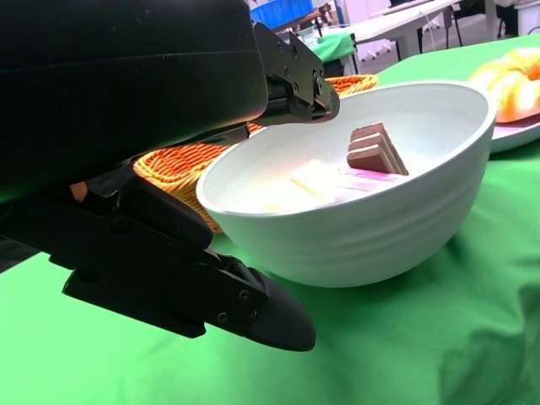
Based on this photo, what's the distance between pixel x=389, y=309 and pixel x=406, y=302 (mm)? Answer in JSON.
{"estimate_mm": 11}

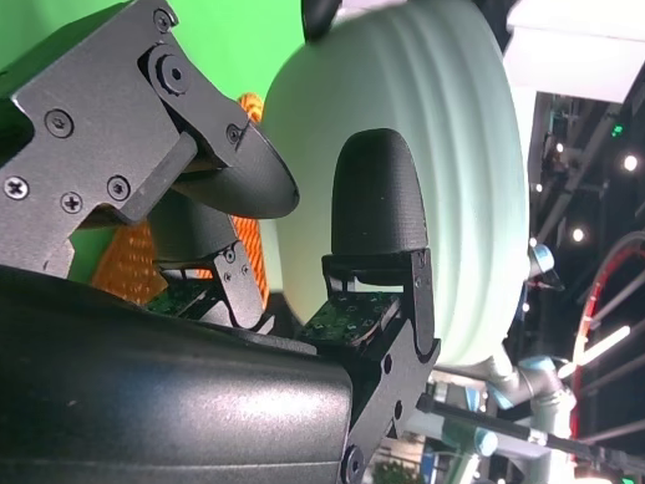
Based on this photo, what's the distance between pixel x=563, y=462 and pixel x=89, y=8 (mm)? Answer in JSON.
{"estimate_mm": 1871}

